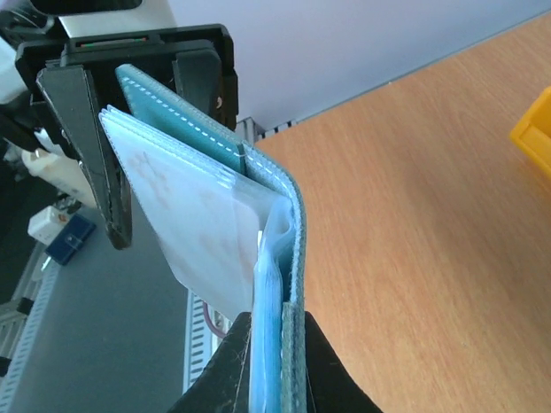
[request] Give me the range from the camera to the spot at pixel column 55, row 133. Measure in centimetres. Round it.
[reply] It's about 18 cm away.
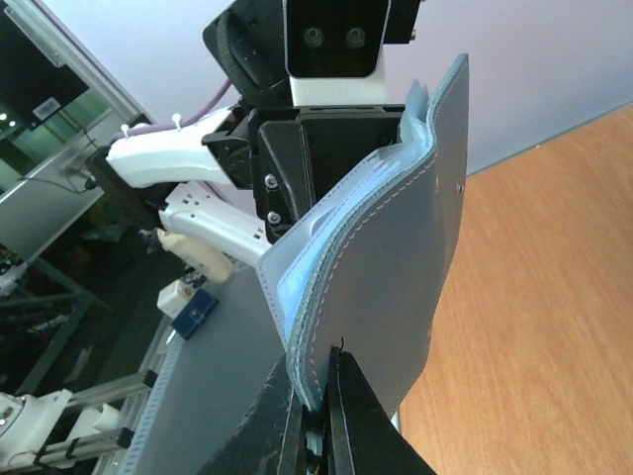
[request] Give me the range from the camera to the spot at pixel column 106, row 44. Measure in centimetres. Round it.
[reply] It's about 63 cm away.
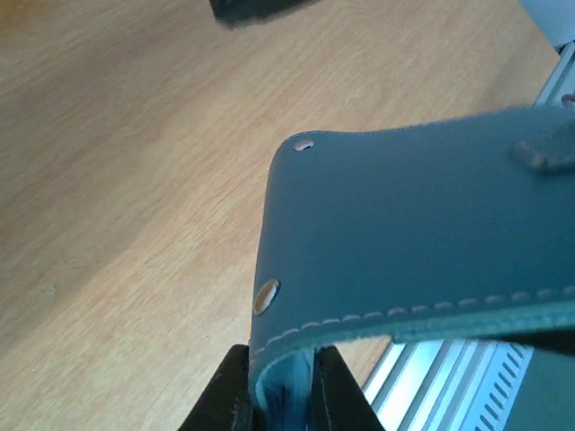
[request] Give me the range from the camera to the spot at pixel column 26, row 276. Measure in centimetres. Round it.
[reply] It's about 25 cm away.
